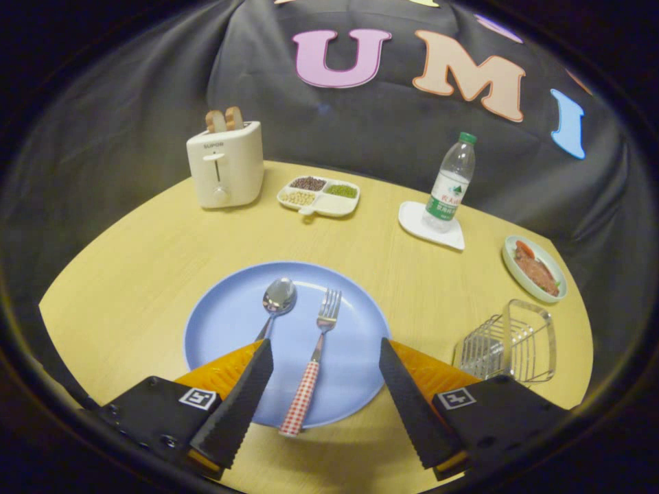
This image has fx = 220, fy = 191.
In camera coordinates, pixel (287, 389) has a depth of 17.4 cm.
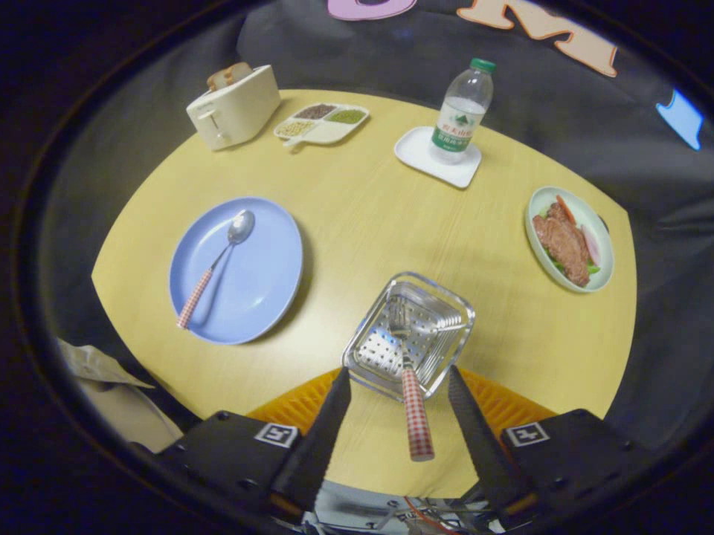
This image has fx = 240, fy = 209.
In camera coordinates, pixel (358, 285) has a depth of 30.0 cm.
